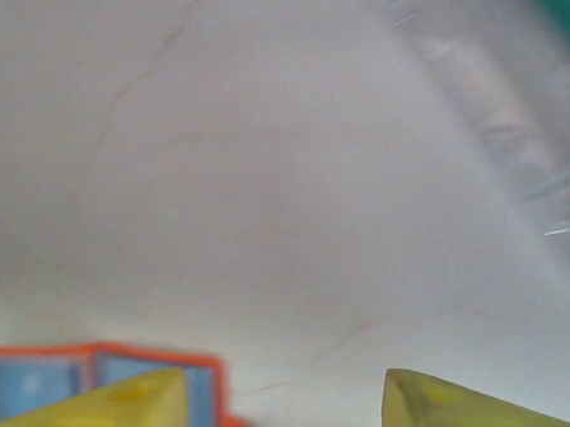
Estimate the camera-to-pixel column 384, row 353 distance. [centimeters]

About 23 cm.

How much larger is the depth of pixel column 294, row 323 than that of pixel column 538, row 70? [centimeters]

About 4 cm.

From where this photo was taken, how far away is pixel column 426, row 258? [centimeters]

About 22 cm.

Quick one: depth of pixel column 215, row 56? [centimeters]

About 24 cm.

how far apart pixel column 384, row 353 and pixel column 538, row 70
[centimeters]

About 14 cm.

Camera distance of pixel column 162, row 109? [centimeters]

About 25 cm.

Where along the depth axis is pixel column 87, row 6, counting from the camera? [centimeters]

About 26 cm.

